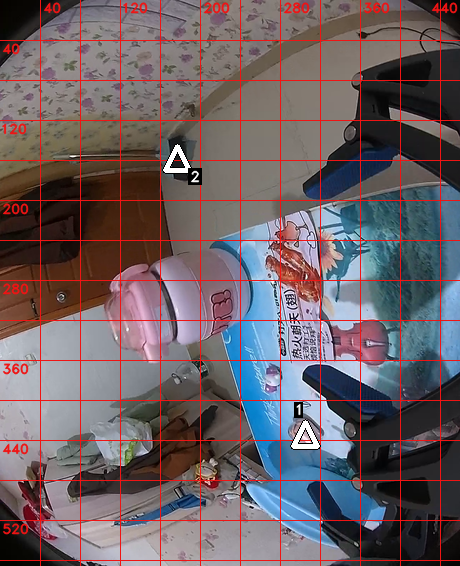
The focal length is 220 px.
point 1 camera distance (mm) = 218
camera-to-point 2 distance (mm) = 1117
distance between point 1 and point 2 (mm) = 1387
